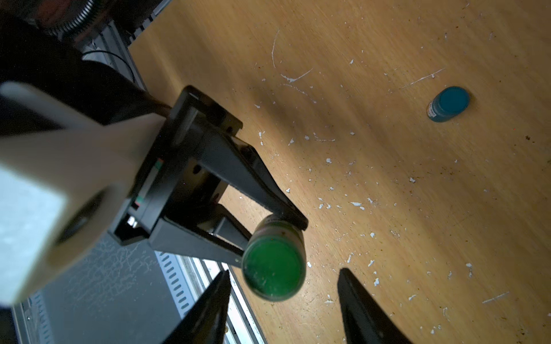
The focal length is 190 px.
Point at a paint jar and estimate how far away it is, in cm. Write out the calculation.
Position in the image: (450, 103)
Endpoints: (440, 92), (455, 115)
Apparent size = √((455 − 440)² + (115 − 92)²) = 27 px
Physical size ≈ 3.2 cm
Depth = focal length × physical size / apparent size = 190 × 3.2 / 27 = 22.5 cm
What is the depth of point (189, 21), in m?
0.401
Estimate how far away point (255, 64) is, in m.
0.352
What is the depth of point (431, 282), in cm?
25.6
